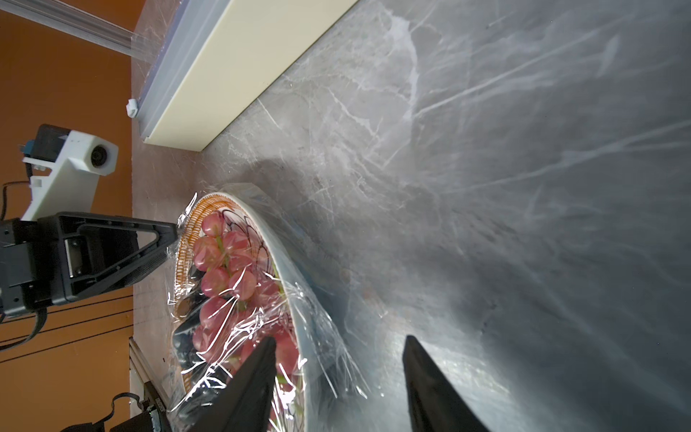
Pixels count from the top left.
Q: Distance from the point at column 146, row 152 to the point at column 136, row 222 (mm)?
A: 387
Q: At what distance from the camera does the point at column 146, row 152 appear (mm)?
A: 503
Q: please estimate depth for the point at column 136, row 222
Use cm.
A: 21.1
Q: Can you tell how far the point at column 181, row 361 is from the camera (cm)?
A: 17.0
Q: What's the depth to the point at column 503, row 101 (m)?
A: 0.098
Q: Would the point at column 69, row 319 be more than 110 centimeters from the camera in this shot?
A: no
